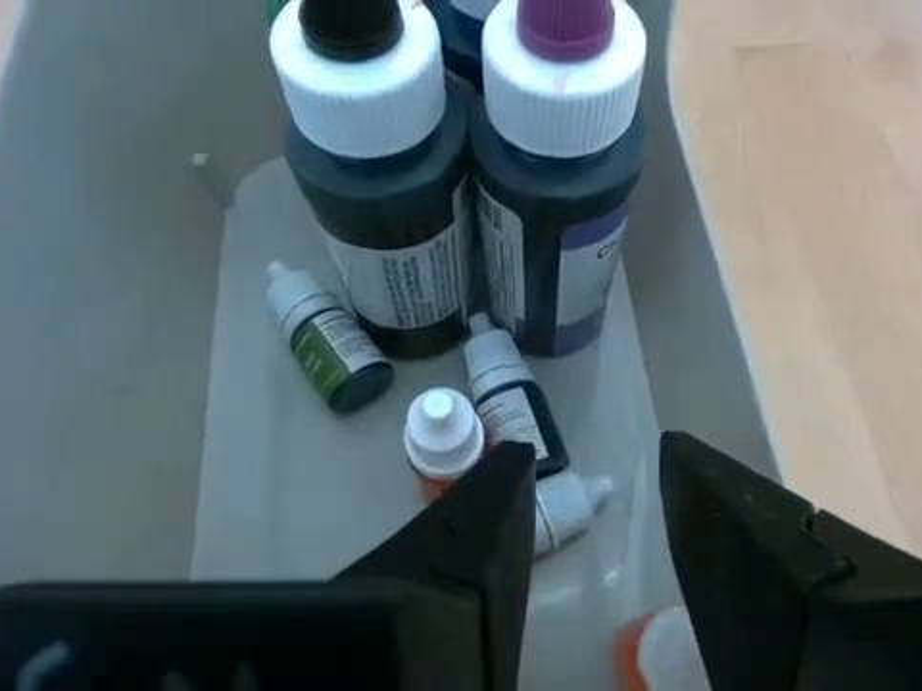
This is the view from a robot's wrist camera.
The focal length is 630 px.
Prompt: If we want the dark-labelled vial at (506, 400) and the green-labelled vial at (321, 340) less likely to touch, which way should the green-labelled vial at (321, 340) be nudged sideways in the picture, left or right? Format: JSON
Response: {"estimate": "left"}

Prompt: With the camera looking straight north, which compass direction, west or east, leads from the dark-labelled vial at (506, 400) toward the green-labelled vial at (321, 340)? Format: JSON
Response: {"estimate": "west"}

